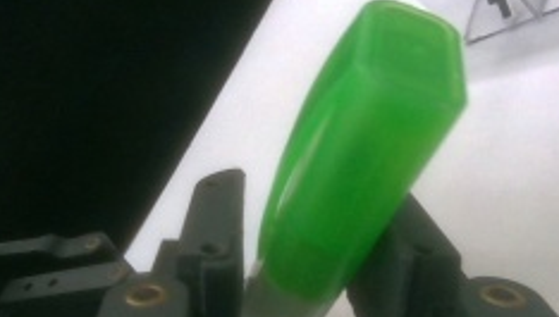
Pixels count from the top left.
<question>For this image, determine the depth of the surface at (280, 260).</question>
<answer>8.4cm</answer>
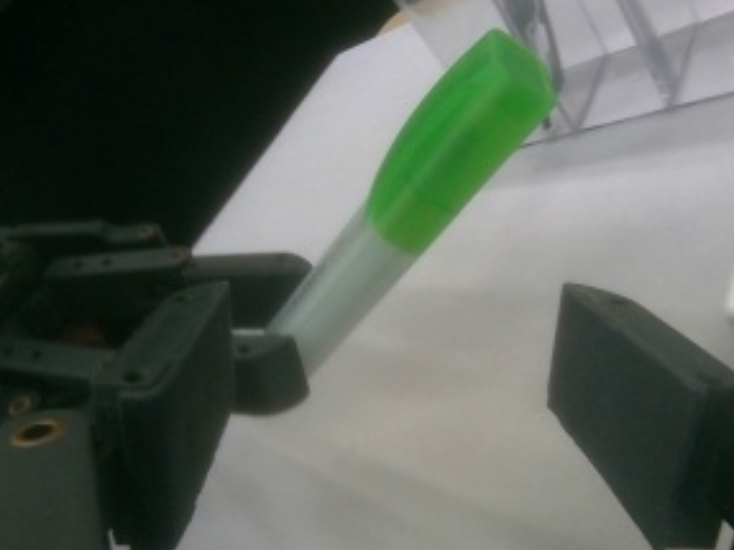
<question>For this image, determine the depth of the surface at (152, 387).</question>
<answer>6.9cm</answer>
